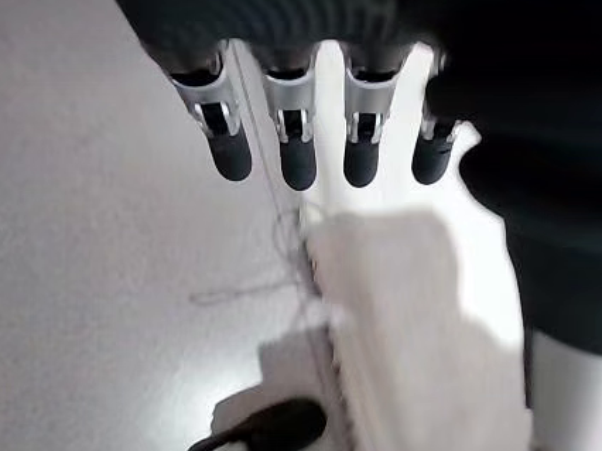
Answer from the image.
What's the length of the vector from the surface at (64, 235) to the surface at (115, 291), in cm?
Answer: About 10.2 cm
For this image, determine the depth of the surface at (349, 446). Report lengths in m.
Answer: About 0.528 m
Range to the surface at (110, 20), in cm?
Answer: About 67.1 cm
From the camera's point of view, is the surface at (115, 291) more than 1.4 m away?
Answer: Nope
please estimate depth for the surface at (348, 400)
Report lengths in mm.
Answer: About 526 mm
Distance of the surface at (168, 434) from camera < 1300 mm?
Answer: Yep
